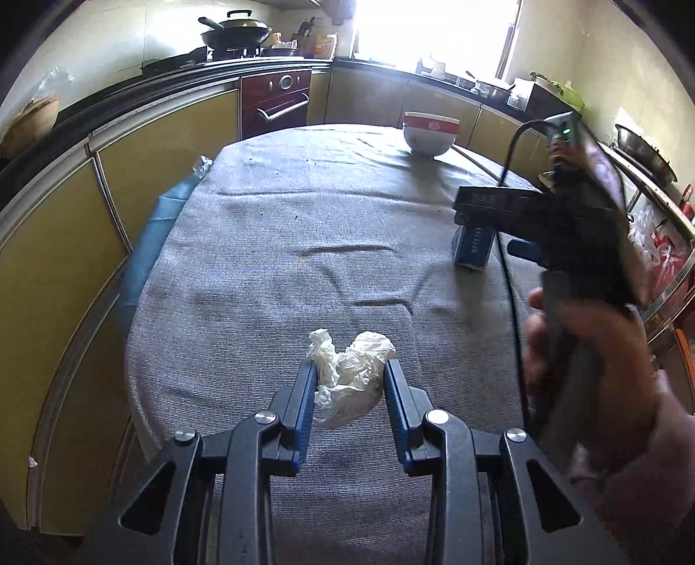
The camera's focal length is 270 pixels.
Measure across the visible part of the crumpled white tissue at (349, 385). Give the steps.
Real size ≈ 3.7 cm
Edge pixels: (348, 423), (352, 341)
Size in pixels = sqrt((352 - 348)^2 + (423 - 341)^2) = 82 px
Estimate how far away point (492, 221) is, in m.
0.163
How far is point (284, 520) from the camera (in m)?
0.113
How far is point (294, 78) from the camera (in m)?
0.701
